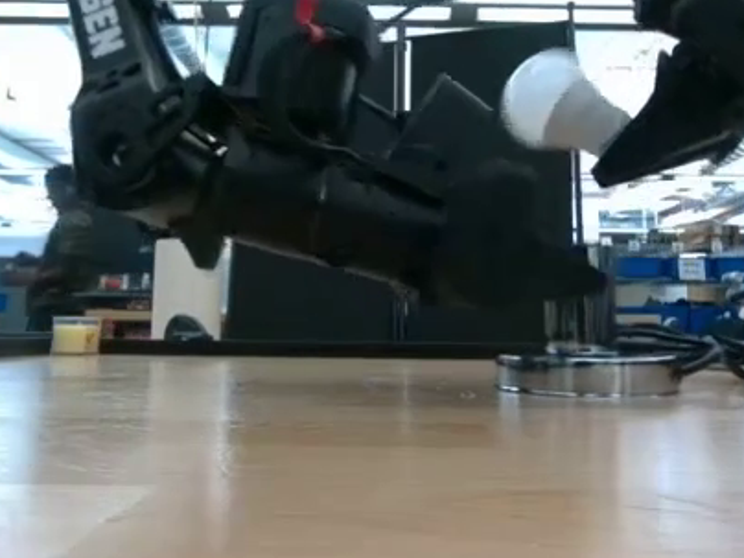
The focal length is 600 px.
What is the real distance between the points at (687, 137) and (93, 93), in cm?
32.4
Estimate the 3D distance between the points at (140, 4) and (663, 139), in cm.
31.0
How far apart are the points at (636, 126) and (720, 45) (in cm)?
7.9
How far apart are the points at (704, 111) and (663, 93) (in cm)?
2.7
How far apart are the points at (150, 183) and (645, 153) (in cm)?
27.8
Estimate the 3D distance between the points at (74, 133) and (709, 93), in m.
0.335
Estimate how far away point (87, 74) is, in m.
0.323
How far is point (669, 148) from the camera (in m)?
0.347
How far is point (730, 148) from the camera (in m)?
0.409
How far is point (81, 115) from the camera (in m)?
0.307
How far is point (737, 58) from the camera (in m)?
0.278
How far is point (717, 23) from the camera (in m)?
0.282
